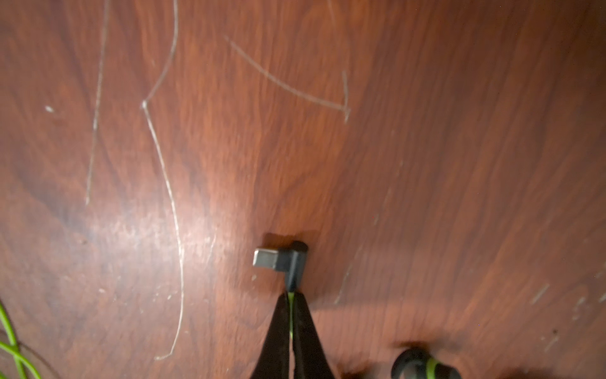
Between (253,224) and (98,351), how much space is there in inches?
4.10

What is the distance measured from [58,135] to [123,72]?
0.032 meters

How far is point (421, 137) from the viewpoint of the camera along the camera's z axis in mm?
74

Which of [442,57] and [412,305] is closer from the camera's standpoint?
[442,57]

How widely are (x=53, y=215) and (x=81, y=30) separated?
0.064 meters

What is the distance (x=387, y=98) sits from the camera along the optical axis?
0.228 feet

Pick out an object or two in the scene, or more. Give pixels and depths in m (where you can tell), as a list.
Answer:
- plug (282, 263): 0.087 m
- counter (425, 164): 0.077 m
- cord (290, 323)

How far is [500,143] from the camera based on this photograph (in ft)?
0.247

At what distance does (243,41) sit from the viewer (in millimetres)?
64

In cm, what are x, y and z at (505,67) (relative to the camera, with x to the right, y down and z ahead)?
(6.7, -3.5, 6.7)

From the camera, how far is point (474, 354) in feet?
0.364

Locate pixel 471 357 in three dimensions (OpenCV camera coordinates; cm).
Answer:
(9.4, 8.4, 11.2)

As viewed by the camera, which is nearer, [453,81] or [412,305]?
[453,81]

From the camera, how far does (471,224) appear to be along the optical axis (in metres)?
0.086

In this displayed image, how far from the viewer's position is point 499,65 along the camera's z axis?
67mm

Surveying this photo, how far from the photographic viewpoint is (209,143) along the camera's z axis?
73 millimetres

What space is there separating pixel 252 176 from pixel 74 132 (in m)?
0.060
